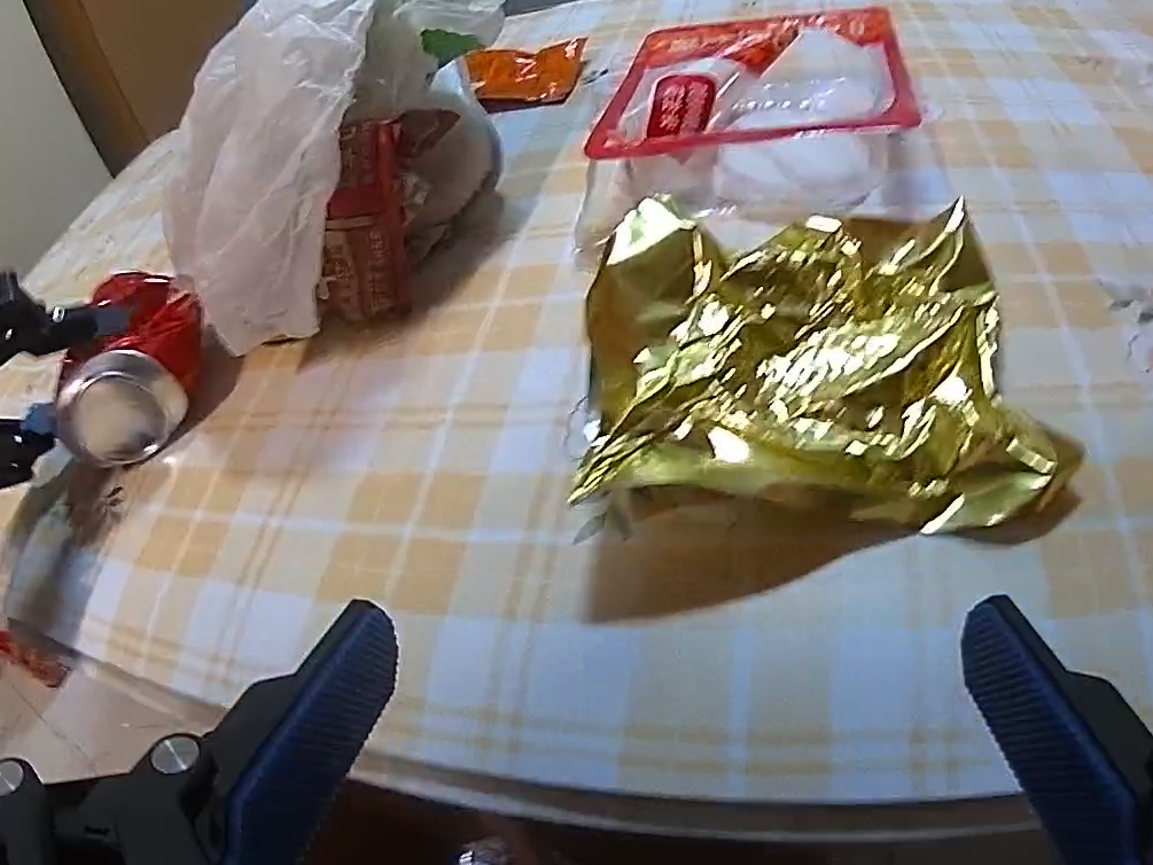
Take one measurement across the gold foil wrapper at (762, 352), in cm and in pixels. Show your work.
Real size: about 11.7 cm
Endpoints: (589, 338), (993, 371)
Size in the image = sqrt((993 - 589)^2 + (371 - 338)^2) = 405 px
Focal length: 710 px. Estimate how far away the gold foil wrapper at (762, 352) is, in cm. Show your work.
Depth = focal length * real size / size in the image = 710 * 11.7 / 405 = 20.5 cm
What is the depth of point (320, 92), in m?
0.211
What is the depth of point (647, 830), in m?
0.146
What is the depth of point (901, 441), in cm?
18.7
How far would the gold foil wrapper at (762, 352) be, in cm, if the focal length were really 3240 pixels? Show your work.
Depth = focal length * real size / size in the image = 3240 * 11.7 / 405 = 93.6 cm
